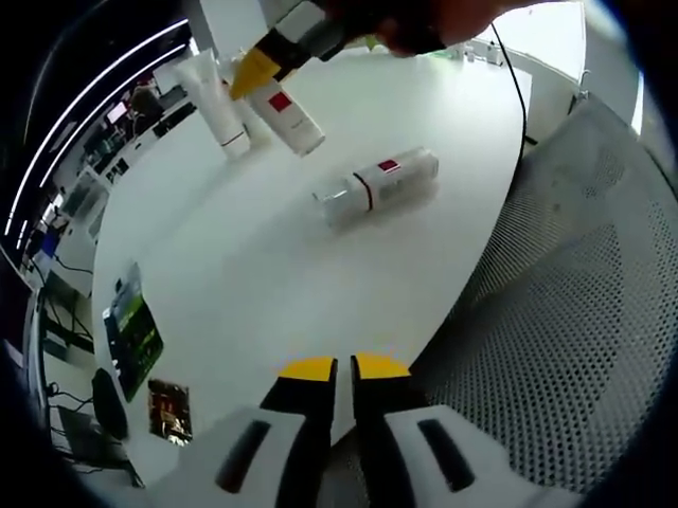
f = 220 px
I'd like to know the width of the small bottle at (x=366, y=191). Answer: ~3.6 centimeters
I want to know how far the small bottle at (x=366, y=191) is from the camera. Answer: ~17.5 centimeters
